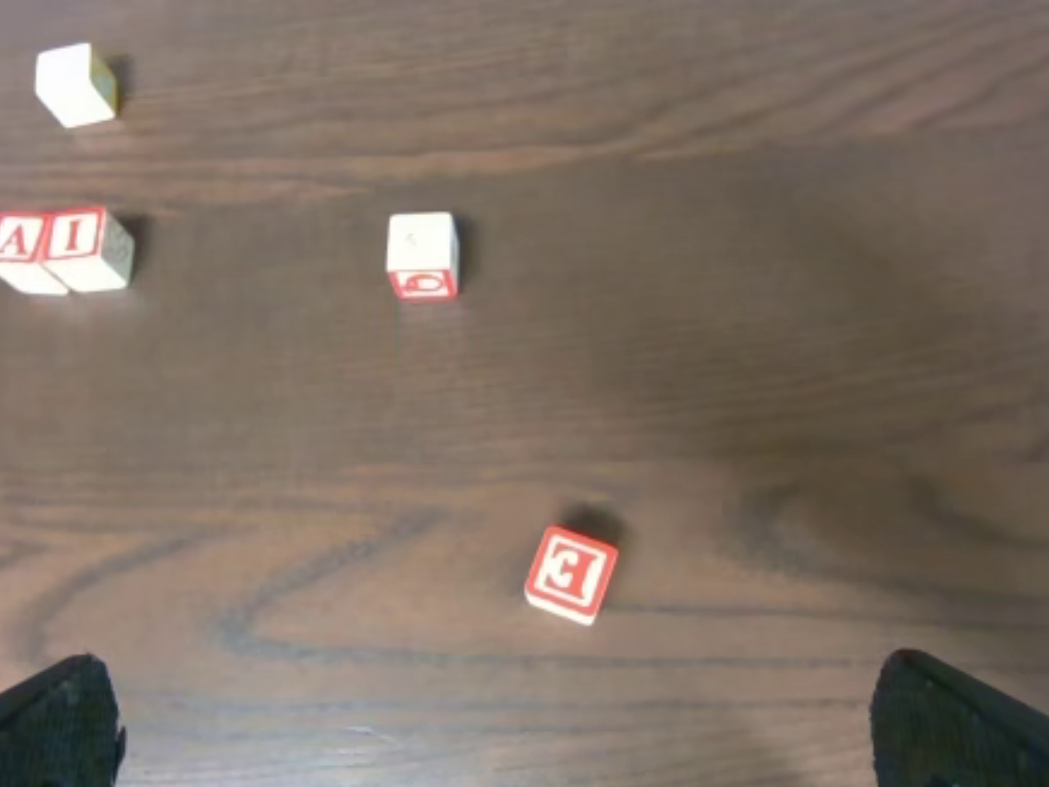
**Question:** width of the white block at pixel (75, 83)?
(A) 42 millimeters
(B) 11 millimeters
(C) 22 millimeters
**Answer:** (A) 42 millimeters

